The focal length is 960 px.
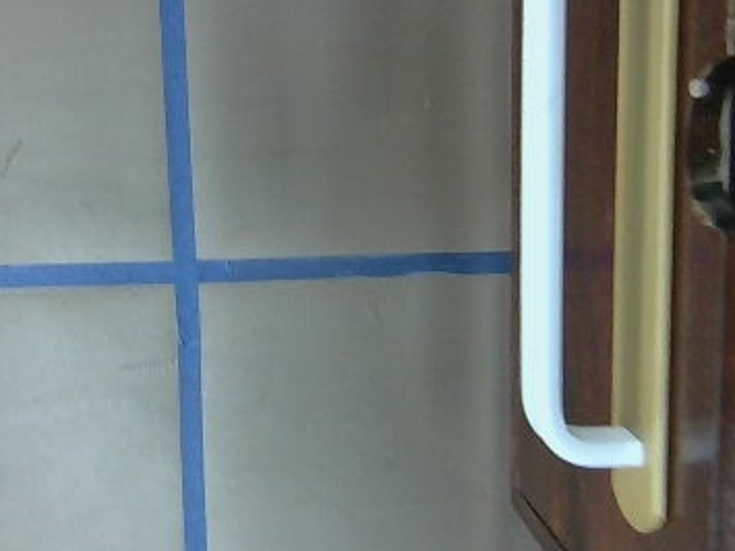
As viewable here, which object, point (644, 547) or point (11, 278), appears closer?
point (644, 547)

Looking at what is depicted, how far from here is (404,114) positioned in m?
0.413

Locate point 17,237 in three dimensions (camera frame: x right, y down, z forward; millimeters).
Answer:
(-148, -16, 397)

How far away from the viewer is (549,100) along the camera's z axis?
256 millimetres

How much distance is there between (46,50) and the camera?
0.386m

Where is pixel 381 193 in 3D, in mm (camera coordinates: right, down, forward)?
(6, -36, 417)

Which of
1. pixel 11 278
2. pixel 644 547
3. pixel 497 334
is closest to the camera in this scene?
pixel 644 547

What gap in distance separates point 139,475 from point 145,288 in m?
0.085

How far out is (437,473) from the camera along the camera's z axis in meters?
0.444

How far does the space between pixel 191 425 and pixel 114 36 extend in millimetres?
171

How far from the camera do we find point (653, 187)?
0.258m

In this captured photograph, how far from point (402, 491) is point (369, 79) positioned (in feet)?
0.611

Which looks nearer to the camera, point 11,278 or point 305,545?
point 11,278

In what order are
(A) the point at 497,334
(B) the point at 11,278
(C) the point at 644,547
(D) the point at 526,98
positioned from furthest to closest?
(A) the point at 497,334 → (B) the point at 11,278 → (C) the point at 644,547 → (D) the point at 526,98

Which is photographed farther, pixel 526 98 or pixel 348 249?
pixel 348 249

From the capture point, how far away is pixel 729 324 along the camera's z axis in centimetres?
23.6

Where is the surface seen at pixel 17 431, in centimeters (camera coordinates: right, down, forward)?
(-15.3, 6.9, 41.1)

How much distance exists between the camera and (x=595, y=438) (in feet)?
0.892

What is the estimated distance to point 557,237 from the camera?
262mm

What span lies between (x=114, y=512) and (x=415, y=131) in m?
0.215

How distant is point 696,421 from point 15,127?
0.285 meters

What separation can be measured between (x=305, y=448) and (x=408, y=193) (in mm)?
123

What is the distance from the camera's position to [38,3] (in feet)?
1.252
